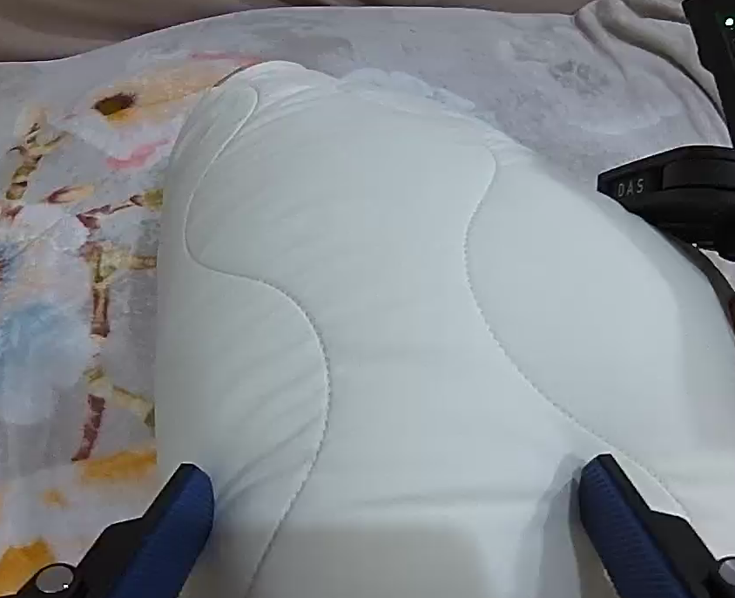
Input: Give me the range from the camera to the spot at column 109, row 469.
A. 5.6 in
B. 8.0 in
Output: B. 8.0 in
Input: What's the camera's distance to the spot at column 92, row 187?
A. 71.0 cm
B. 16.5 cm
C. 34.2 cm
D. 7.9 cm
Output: C. 34.2 cm
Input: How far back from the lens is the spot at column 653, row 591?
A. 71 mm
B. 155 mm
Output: A. 71 mm
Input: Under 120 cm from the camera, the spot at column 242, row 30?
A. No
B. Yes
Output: B. Yes
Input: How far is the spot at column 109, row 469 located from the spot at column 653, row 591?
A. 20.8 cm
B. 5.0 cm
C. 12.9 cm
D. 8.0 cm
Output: A. 20.8 cm
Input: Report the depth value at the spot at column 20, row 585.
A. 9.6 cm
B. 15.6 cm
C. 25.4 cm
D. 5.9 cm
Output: B. 15.6 cm
